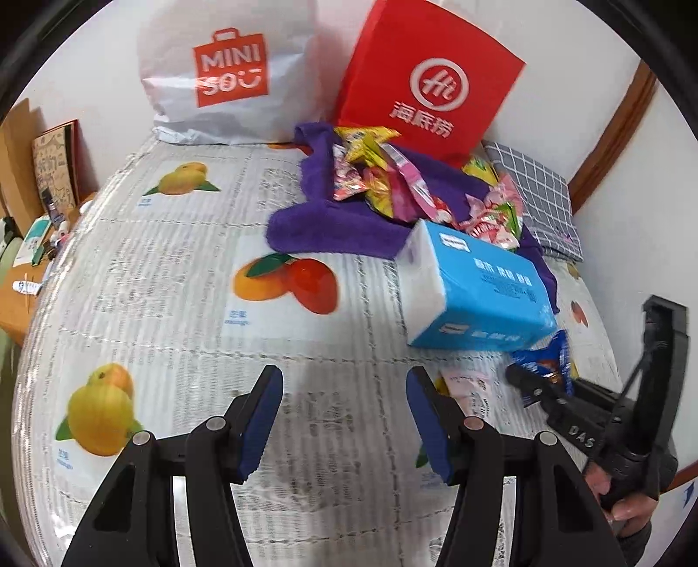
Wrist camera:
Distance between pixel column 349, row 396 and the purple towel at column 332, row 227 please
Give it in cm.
12.9 cm
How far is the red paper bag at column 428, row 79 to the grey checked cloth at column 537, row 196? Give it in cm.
36.2 cm
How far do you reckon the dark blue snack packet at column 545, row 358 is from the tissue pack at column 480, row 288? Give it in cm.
9.5 cm
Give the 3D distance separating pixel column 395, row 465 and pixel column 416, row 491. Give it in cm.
2.5 cm
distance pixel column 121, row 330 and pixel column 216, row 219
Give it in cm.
12.7 cm
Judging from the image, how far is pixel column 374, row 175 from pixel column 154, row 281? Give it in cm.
22.6 cm
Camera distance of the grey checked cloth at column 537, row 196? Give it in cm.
43.5 cm
